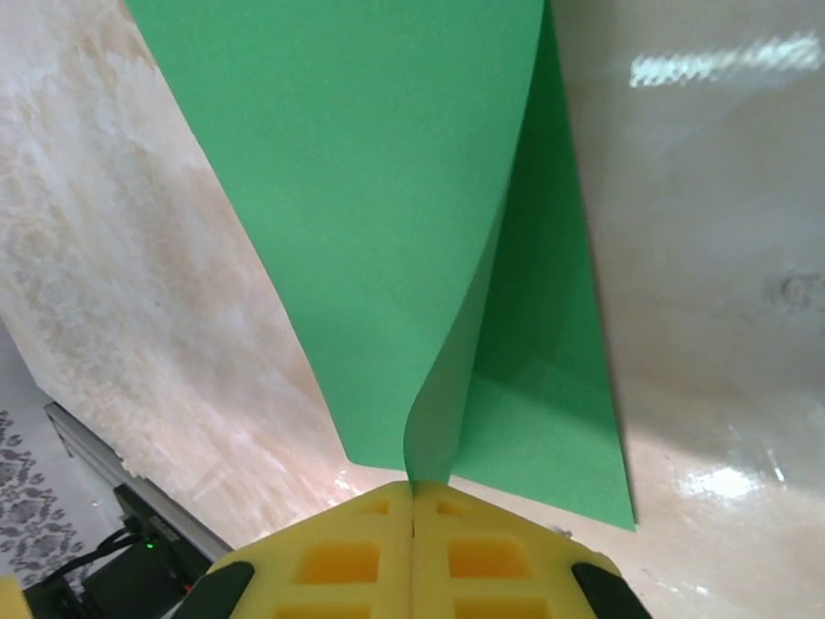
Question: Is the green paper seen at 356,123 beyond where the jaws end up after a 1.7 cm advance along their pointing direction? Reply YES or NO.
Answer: YES.

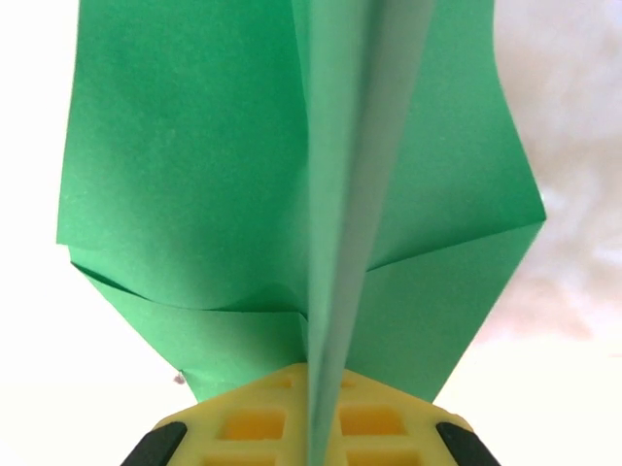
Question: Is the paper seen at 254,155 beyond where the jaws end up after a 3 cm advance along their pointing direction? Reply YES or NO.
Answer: NO.

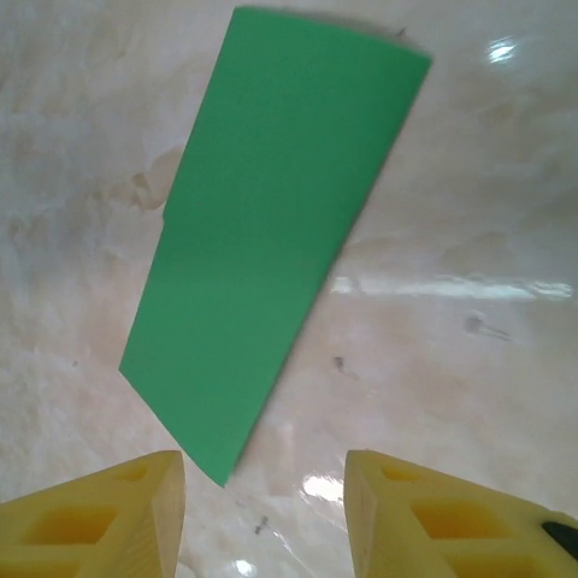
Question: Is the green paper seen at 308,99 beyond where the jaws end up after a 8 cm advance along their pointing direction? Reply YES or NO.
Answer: YES.

